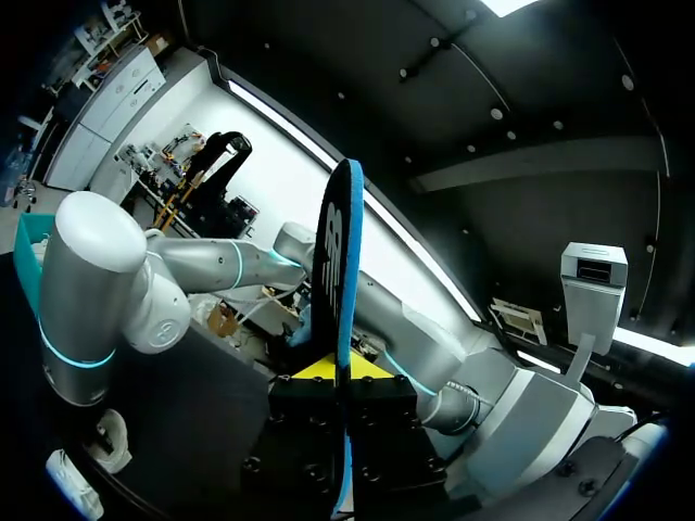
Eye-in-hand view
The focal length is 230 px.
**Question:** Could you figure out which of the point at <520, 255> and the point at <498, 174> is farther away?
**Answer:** The point at <520, 255>

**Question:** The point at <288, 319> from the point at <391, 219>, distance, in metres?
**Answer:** 1.95 m

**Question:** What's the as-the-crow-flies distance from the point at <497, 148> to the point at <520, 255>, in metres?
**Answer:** 1.87 m

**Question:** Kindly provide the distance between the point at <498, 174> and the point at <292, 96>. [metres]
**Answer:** 2.70 m

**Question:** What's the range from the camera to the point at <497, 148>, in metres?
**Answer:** 1.51 m

